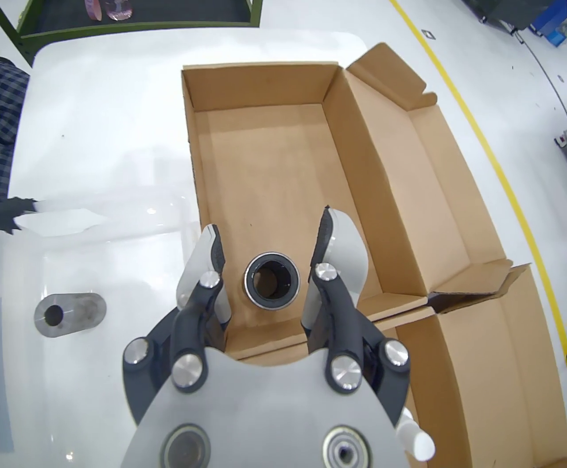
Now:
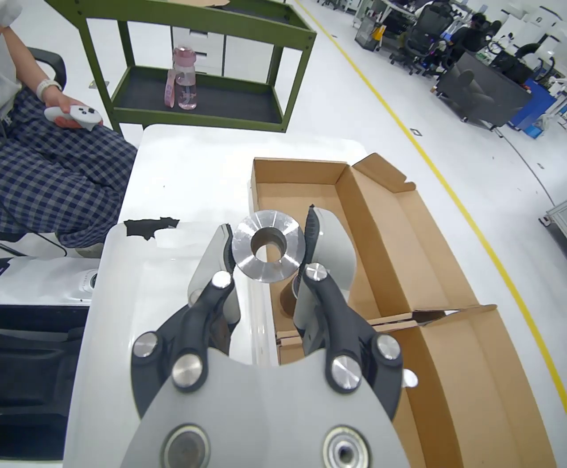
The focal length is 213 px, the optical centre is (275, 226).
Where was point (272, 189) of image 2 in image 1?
[226, 118]
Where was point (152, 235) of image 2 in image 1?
[16, 225]
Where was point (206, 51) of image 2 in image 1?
out of view
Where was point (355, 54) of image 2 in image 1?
out of view
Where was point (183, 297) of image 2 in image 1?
[105, 296]
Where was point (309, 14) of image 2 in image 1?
out of view
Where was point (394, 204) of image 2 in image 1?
[407, 128]
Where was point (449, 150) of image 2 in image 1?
[466, 57]
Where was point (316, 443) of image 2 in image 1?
on the gripper
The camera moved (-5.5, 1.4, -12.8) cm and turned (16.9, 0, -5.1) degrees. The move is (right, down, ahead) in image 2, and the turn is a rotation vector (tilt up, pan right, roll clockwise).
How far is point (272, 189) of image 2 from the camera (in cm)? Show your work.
Same point in image 1: (226, 118)
Lens distortion: small
Corrected for the turn = (226, 118) rotated by (-16.9, 0, 5.1) degrees = (237, 185)
Shift in x = 237 - 272 = -35 px
Pixels from centre = 237 - 275 = -38 px
Depth = (focal length * move right - pixels from centre * move ahead) / shift = (213 * (-5.5) - (-38) * (-12.8)) / (-35) = (-1171.5 - 486.4) / (-35) = -1657.9 / (-35) = 47.4 cm
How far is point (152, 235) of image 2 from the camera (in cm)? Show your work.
Same point in image 1: (16, 225)
Lens distortion: too large to triangulate
Depth by eye: about 28.9 cm
